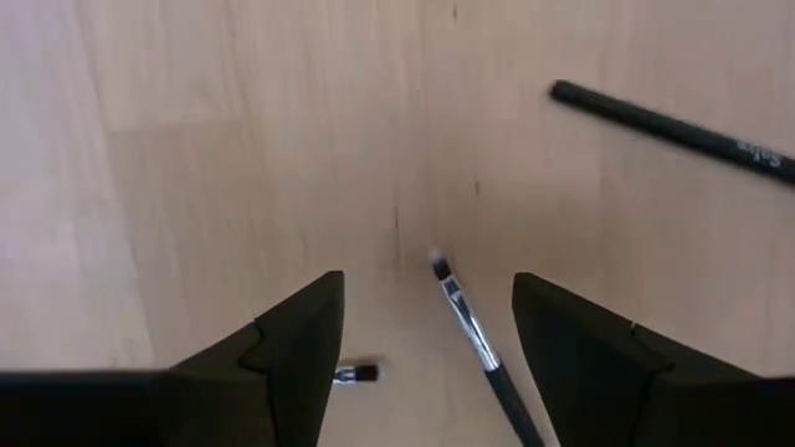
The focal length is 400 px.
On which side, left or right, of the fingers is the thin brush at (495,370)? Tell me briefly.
Right, judging by the image.

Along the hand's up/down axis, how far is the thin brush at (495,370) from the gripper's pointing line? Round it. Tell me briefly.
Looks like 3 centimetres down.

